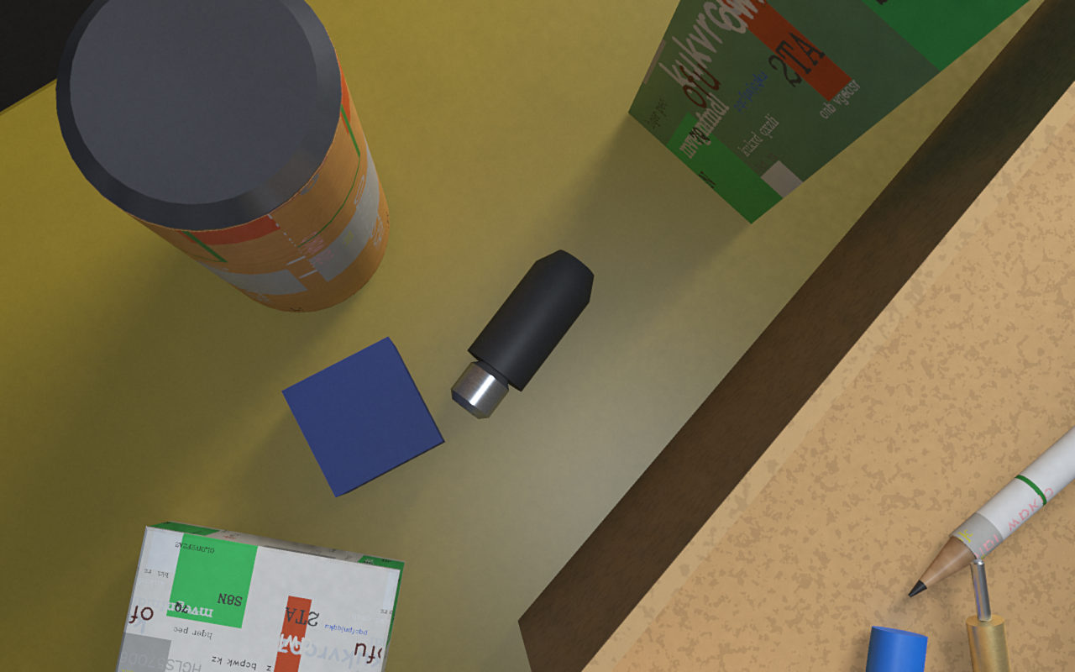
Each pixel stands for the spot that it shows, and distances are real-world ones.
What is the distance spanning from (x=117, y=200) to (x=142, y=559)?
130 millimetres

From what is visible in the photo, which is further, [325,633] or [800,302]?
[800,302]

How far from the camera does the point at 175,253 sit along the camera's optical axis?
336mm

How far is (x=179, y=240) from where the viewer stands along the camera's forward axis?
0.731 ft

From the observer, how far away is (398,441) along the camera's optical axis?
303mm

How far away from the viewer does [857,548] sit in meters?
0.34

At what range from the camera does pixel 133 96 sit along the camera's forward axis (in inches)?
8.09

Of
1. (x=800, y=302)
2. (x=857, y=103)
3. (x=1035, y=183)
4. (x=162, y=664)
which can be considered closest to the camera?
(x=857, y=103)

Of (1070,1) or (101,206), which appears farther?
(101,206)

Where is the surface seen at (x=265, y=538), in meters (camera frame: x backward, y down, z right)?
(-0.324, 0.059, -0.079)

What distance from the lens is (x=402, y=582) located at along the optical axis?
33.1cm

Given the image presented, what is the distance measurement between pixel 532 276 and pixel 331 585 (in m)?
0.10

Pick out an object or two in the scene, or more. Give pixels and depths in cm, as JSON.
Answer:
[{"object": "can", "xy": [228, 141], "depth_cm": 20.6}, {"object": "plug", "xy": [524, 332], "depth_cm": 32.0}]

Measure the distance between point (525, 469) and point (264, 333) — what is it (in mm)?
89

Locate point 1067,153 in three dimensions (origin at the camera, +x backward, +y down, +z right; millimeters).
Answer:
(-353, -58, 167)

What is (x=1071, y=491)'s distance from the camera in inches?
13.47

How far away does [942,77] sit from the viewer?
1.169ft

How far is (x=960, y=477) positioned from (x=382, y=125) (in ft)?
0.68
